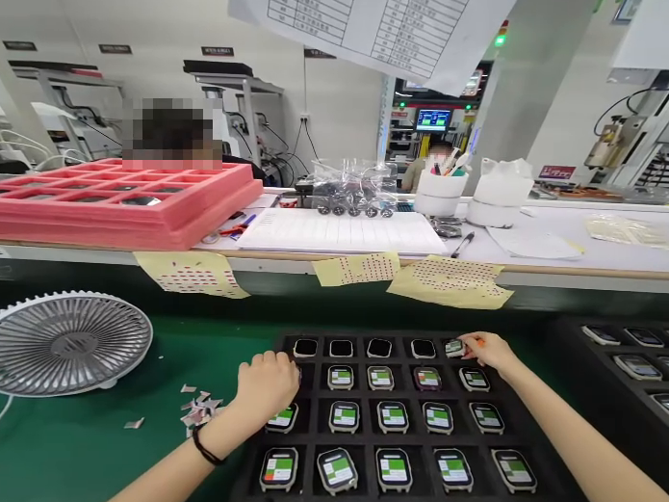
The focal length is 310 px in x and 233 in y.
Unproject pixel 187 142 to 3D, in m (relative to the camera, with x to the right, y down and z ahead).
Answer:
(-0.604, -0.584, 1.353)

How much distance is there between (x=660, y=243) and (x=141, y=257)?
0.849 metres

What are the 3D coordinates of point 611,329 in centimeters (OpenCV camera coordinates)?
(45.3, 16.9, 46.8)

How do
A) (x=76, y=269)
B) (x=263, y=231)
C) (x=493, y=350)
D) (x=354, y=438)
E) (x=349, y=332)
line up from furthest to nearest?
(x=76, y=269), (x=349, y=332), (x=263, y=231), (x=493, y=350), (x=354, y=438)

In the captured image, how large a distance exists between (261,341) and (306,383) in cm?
14.6

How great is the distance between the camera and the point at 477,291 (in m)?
0.455

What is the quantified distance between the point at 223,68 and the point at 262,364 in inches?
88.56

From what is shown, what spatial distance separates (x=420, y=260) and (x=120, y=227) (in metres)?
0.402

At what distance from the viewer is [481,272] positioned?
433mm

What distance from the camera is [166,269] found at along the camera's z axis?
482 millimetres

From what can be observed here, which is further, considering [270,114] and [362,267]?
[270,114]

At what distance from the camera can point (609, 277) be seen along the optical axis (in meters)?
0.427

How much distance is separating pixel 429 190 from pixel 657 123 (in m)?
1.112

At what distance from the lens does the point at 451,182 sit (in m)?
0.587

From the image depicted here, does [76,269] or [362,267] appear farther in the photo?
[76,269]

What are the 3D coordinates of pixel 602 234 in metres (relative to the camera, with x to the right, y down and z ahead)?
(0.491, -0.038, 0.549)

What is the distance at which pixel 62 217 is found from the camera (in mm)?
413

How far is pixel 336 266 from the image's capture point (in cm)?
44.5

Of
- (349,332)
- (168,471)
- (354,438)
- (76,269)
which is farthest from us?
(76,269)

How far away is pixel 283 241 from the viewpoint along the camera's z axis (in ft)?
1.518

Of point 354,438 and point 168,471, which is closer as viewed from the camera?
point 168,471

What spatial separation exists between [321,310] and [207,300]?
0.259m

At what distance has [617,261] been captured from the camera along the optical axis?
0.448 meters
